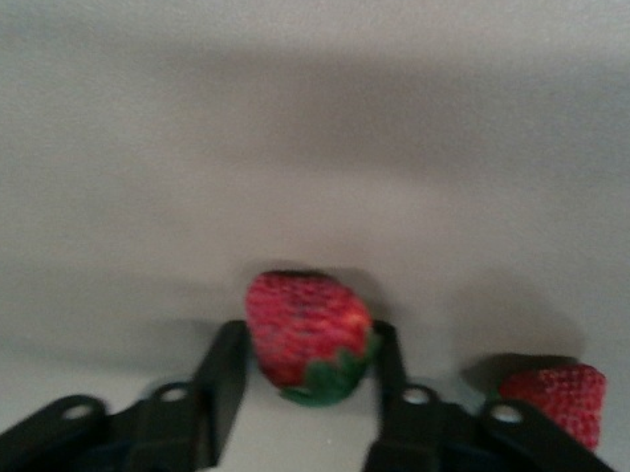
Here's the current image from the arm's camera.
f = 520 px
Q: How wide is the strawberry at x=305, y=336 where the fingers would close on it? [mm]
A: Approximately 33 millimetres
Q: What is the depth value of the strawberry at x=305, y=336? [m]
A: Approximately 0.130 metres
